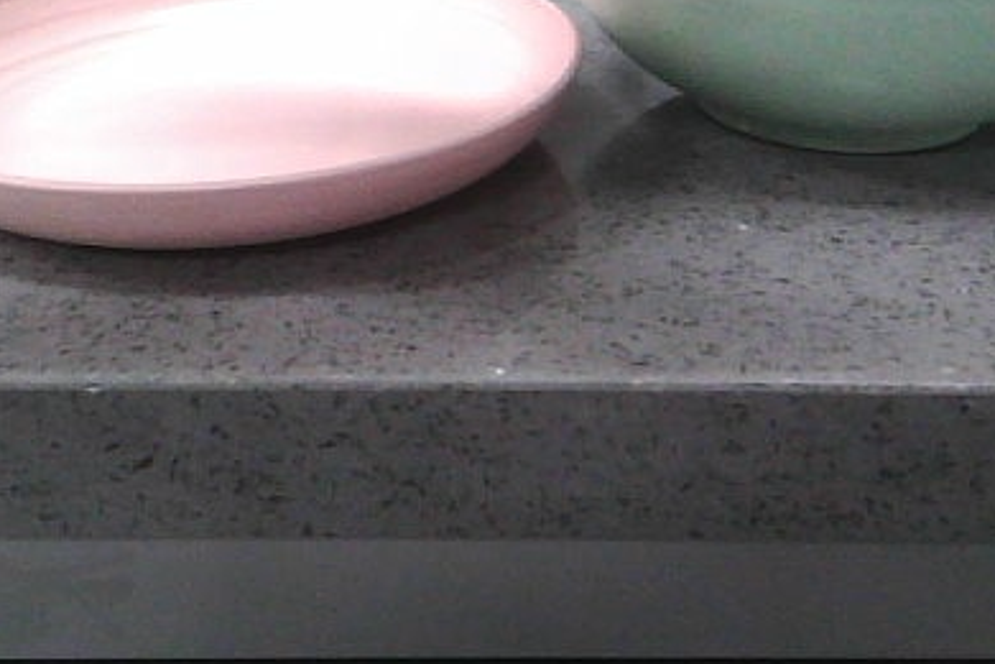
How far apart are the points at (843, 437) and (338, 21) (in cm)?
25.0
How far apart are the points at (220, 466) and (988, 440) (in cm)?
15.6
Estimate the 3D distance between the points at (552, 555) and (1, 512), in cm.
12.1
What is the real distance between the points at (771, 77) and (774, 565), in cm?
11.6
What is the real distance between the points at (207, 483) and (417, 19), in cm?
21.2
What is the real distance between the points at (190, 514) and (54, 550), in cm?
5.0
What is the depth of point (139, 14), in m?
0.43
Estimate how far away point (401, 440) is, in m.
0.26
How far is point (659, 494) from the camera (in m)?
0.26
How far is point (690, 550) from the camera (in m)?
0.29
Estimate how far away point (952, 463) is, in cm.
25.6
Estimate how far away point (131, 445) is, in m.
0.26
